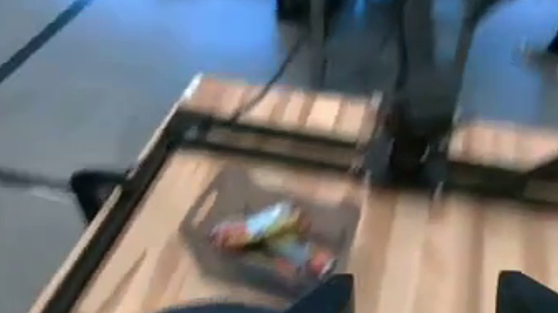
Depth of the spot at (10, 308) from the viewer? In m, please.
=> 1.673
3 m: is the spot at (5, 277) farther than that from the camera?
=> no
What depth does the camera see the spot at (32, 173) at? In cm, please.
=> 208.5
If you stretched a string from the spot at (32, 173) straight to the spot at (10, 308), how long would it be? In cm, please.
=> 56.7
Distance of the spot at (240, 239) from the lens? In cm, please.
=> 68.2
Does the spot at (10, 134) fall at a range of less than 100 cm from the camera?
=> no
